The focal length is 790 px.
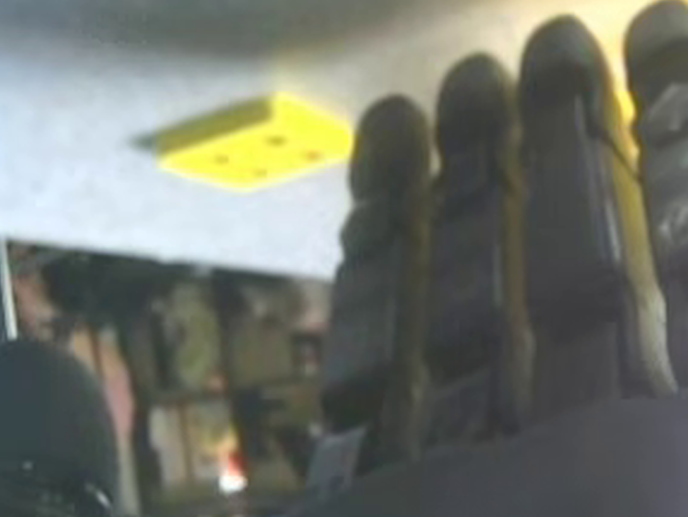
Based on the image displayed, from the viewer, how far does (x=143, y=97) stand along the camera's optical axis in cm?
20.3

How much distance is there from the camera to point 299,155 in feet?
0.782

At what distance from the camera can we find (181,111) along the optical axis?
214 millimetres

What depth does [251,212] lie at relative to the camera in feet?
1.009

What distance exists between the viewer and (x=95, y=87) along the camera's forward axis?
0.639 feet

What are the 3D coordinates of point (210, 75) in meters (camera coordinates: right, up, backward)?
(-0.031, 0.043, -0.197)

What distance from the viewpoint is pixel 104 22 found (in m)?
0.170

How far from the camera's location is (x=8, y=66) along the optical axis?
180 millimetres

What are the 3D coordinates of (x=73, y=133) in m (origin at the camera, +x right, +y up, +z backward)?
(-0.069, 0.032, -0.217)

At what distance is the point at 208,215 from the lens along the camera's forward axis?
29.9cm

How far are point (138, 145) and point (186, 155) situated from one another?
1.4cm

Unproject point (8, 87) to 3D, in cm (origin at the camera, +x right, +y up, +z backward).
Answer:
(-7.4, 3.7, -18.9)

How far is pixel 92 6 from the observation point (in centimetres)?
16.3
